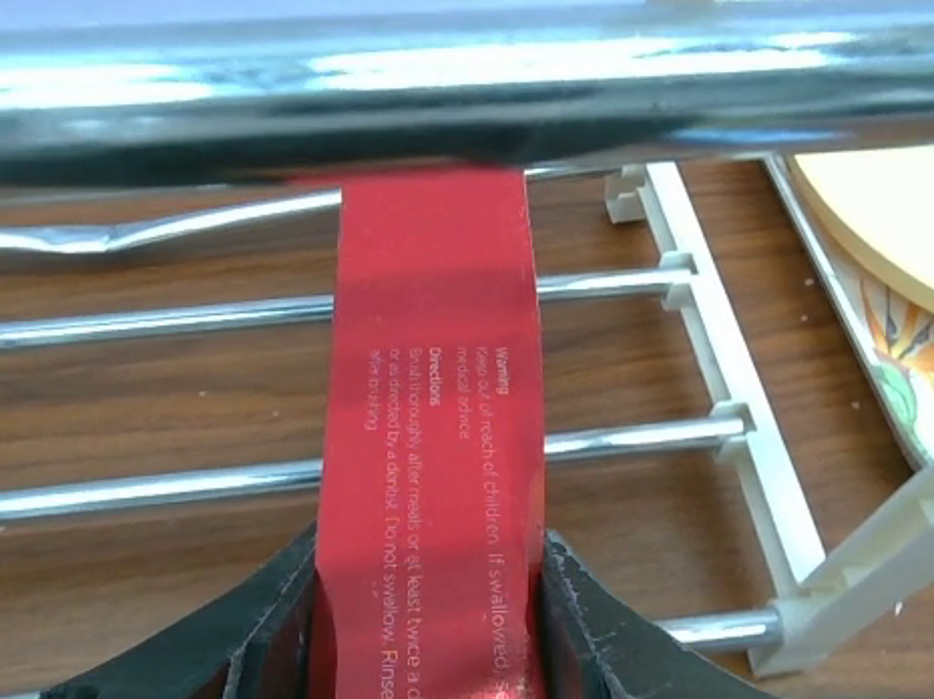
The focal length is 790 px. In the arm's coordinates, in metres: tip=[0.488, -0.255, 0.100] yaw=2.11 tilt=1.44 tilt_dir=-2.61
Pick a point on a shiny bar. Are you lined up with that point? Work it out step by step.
Shiny bar: pixel (469, 75)
Spot straight below the gripper: (437, 553)
Offset right in the picture ≈ 0.003 m
Offset up in the picture ≈ 0.010 m
Picture right, in the arm's axes = (cos(yaw), sin(yaw)) = (cos(2.11), sin(2.11)) = (-0.513, 0.858)
Picture up, in the arm's axes = (-sin(yaw), cos(yaw)) = (-0.858, -0.513)
Move = offset right × picture right + offset up × picture up = 0.003 × (-0.513, 0.858) + 0.010 × (-0.858, -0.513) = (-0.010, -0.003) m
Goal = tip + move = (0.488, -0.255) + (-0.010, -0.003) = (0.478, -0.258) m
Length of the move = √((-0.010)² + (-0.003)²) = 0.010 m
Lined up (within 0.02 m)? 0.010 < 0.02, so yes
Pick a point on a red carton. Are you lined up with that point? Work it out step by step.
Red carton: pixel (426, 438)
Spot straight below the gripper: (437, 553)
Offset right in the picture ≈ -0.001 m
Offset up in the picture ≈ 0.011 m
Picture right, in the arm's axes = (cos(yaw), sin(yaw)) = (cos(2.11), sin(2.11)) = (-0.513, 0.858)
Picture up, in the arm's axes = (-sin(yaw), cos(yaw)) = (-0.858, -0.513)
Move = offset right × picture right + offset up × picture up = -0.001 × (-0.513, 0.858) + 0.011 × (-0.858, -0.513) = (-0.009, -0.007) m
Goal = tip + move = (0.488, -0.255) + (-0.009, -0.007) = (0.479, -0.262) m
Length of the move = √((-0.009)² + (-0.007)²) = 0.011 m
Lined up (within 0.02 m)? 0.011 < 0.02, so yes
